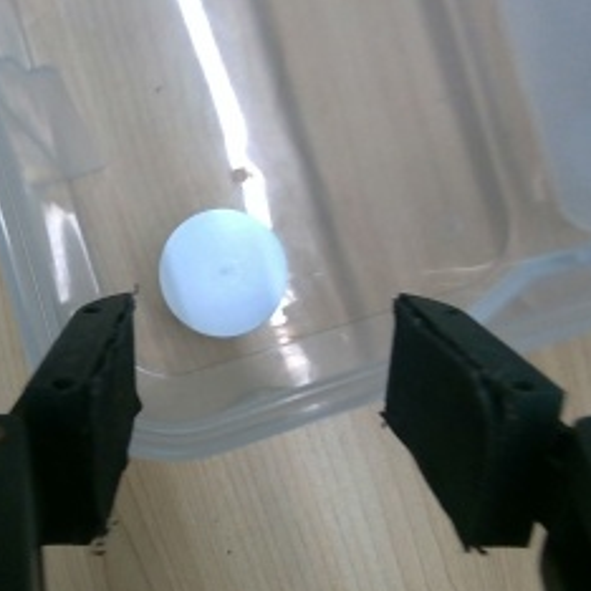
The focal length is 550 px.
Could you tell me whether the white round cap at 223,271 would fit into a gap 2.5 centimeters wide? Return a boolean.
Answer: false
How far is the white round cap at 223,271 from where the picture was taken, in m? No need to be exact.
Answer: 0.17
